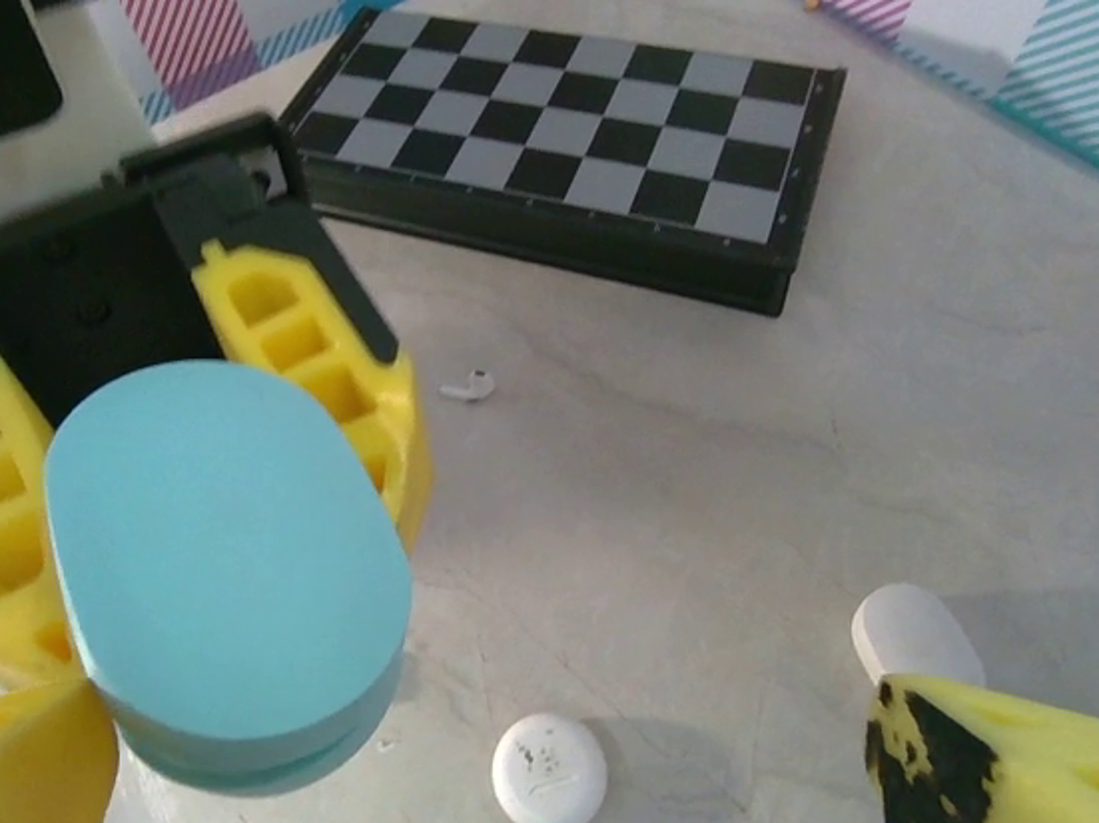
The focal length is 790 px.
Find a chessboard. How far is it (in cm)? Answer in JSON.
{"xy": [643, 164], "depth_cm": 48.1}
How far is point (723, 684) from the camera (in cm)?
36.1
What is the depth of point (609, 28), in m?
0.625
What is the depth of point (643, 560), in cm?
39.5
